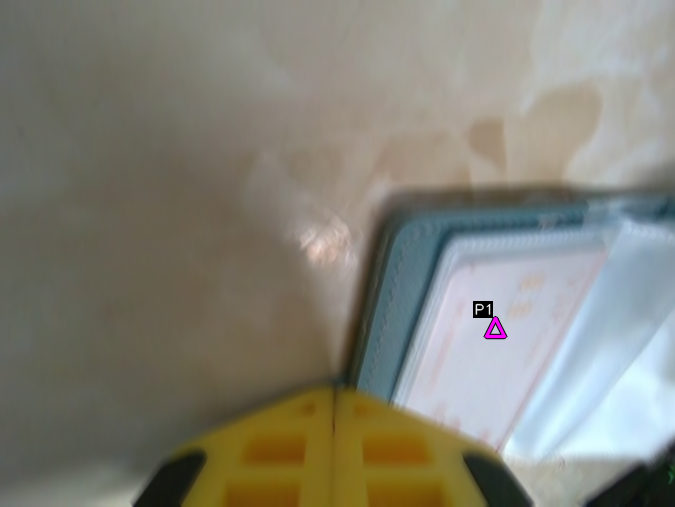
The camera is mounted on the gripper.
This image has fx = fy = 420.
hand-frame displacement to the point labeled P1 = right 4 cm, then up 1 cm, then forward 1 cm
